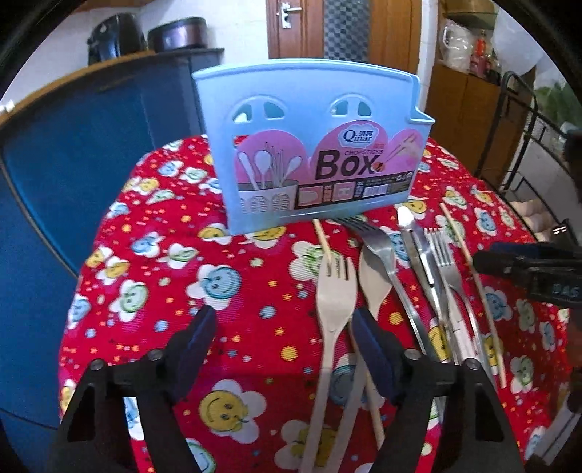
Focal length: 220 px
Question: Which is nearer to us in this shot, the spot at (x=284, y=215) or the spot at (x=250, y=135)?
Answer: spot at (x=250, y=135)

Question: Which is nearer to us in this shot, the spot at (x=290, y=73) or the spot at (x=222, y=211)?
Answer: spot at (x=290, y=73)

Question: Which is nearer to us in this shot, the spot at (x=276, y=239) or the spot at (x=133, y=177)?
Answer: spot at (x=276, y=239)

Question: Can you measure the spot at (x=290, y=73) to the spot at (x=276, y=239), in cm? Leave out the unit.
Answer: 11.7

